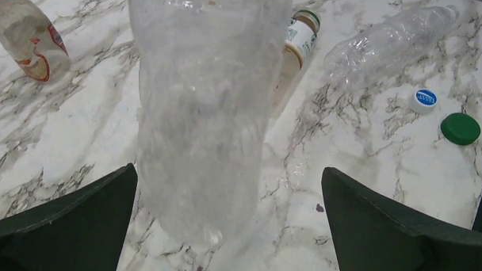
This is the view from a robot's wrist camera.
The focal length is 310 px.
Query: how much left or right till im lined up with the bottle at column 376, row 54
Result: right 174 mm
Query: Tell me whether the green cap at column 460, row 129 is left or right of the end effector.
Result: right
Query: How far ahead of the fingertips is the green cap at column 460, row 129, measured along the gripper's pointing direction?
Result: 158 mm
